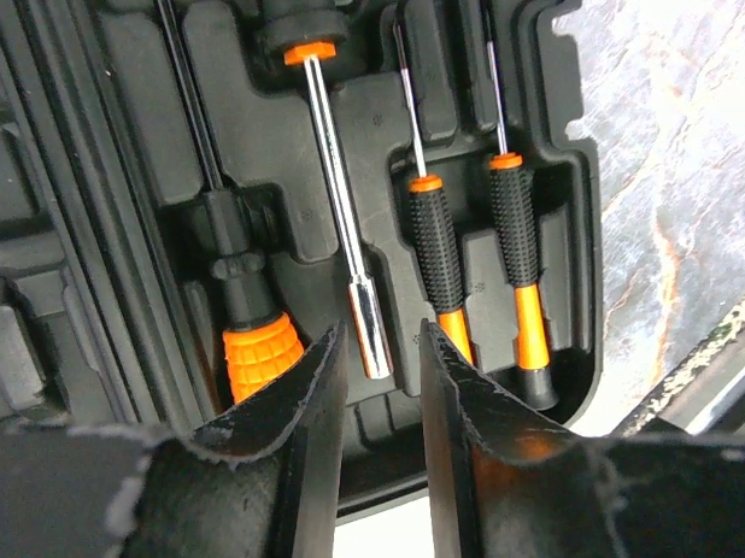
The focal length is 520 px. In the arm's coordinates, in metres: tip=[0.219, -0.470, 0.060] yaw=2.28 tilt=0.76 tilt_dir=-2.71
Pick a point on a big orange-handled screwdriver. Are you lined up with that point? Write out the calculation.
Big orange-handled screwdriver: pixel (508, 172)
Spot straight below the gripper: (364, 314)
Offset right in the image ≈ 0.048 m
Offset up in the image ≈ 0.047 m
Image right, in the arm's axes = (cos(yaw), sin(yaw)) = (cos(2.28), sin(2.28)) = (-0.651, 0.759)
Image up, in the arm's axes = (-sin(yaw), cos(yaw)) = (-0.759, -0.651)
Move = offset right × image right + offset up × image up = 0.048 × (-0.651, 0.759) + 0.047 × (-0.759, -0.651) = (-0.067, 0.006) m
New position = tip + move = (0.219, -0.470) + (-0.067, 0.006) = (0.152, -0.464) m
Length of the move = √((-0.067)² + 0.006²) = 0.067 m
Lined up (within 0.02 m)? 0.067 ≥ 0.02, so no
